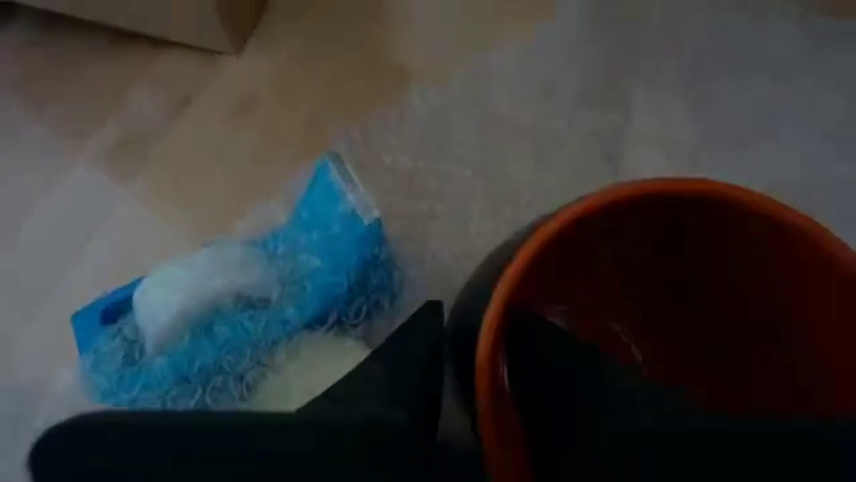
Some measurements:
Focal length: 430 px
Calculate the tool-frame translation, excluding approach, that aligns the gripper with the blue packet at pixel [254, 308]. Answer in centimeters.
7.5 centimeters left; 2.0 centimeters down
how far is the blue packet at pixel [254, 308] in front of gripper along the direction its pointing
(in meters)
0.044 meters
